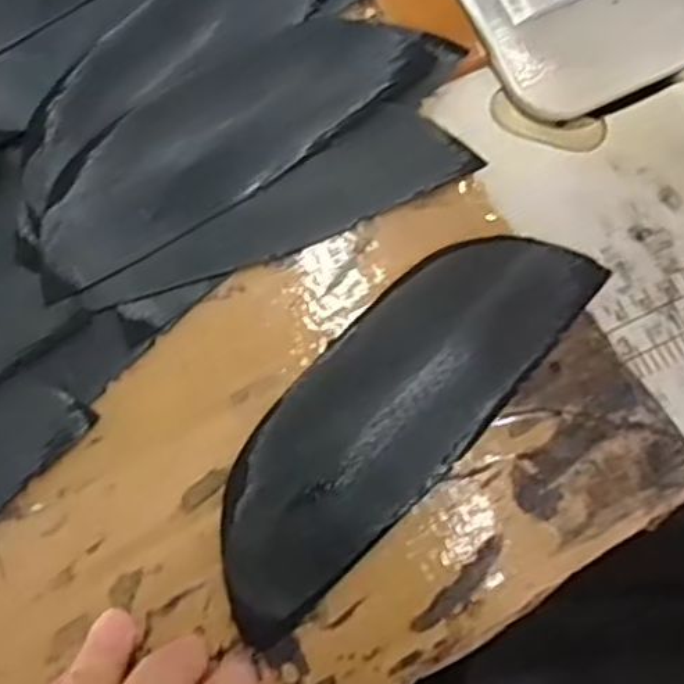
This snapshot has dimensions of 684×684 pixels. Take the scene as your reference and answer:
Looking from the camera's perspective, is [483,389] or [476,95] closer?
[483,389]

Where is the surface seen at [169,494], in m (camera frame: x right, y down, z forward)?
(-0.053, 0.046, 0.254)

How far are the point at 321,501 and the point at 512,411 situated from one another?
0.07m

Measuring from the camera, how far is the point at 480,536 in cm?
26.2

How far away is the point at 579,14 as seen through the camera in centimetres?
29.7

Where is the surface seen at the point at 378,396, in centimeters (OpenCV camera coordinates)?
(1.0, 1.6, 26.2)

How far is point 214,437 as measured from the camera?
0.846ft

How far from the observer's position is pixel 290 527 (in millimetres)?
250

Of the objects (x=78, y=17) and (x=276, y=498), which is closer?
(x=276, y=498)

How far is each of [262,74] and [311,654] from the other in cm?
18.6

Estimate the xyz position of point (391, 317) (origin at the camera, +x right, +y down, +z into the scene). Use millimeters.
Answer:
(15, -9, 266)

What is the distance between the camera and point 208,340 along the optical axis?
0.26 meters

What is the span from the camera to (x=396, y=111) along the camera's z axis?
28.2cm

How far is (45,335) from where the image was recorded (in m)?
0.25

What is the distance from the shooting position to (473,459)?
265 mm

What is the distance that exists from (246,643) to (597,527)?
111mm

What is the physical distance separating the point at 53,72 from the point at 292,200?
96 mm

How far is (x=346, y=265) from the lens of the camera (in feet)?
0.89

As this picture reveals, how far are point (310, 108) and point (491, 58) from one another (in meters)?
0.07

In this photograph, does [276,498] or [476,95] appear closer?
[276,498]

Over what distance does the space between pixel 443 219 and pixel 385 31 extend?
72 mm
